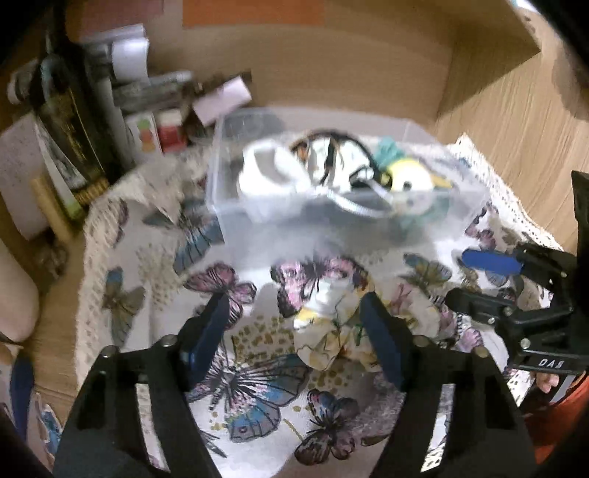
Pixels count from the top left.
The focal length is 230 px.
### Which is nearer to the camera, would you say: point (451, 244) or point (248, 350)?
Between point (248, 350) and point (451, 244), the nearer to the camera turns out to be point (248, 350).

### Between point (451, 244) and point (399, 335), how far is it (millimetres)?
A string stretched from point (399, 335) to point (451, 244) would measure 194 mm.

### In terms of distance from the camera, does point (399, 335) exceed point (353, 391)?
No

